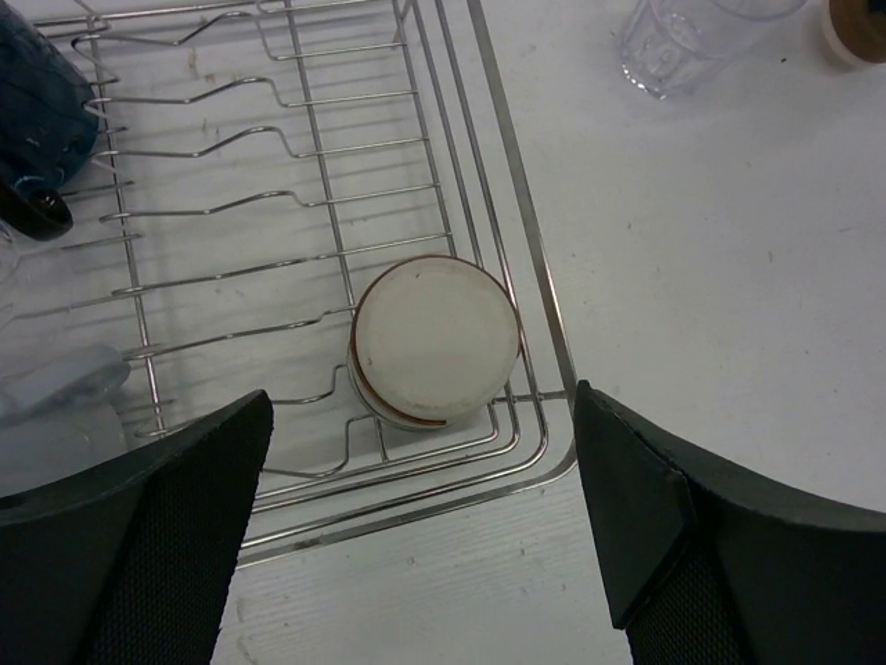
Bucketing x into two bins where bin 0 is the right half, which does the dark blue mug fall in, column 1 or column 0? Return JSON.
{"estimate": "column 1"}
If every pixel's x were replaced by width minus x, which side would the dark blue mug land on, right or left? Return JSON.
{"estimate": "right"}
